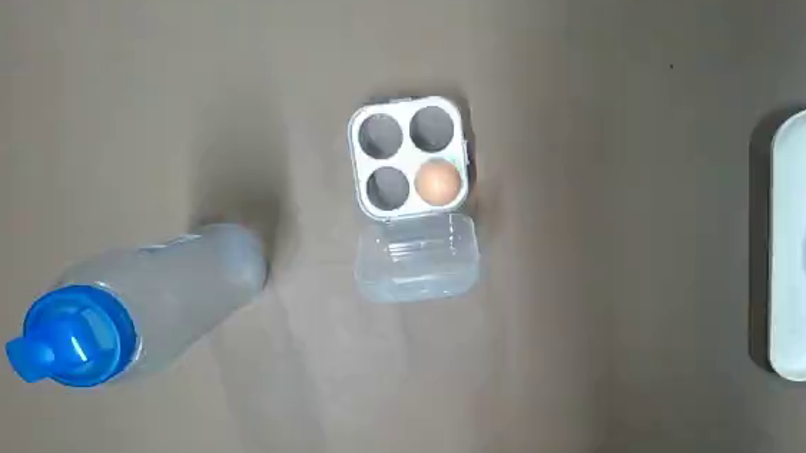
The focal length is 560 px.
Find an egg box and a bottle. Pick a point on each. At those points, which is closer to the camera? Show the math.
Egg box: at (410, 159), depth ≈ 50.4 cm
Bottle: at (133, 311), depth ≈ 34.1 cm
Comparison: 34.1 < 50.4
Closer to the camera: bottle
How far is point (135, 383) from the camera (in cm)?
59.9
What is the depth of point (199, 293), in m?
0.418
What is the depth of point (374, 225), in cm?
54.6
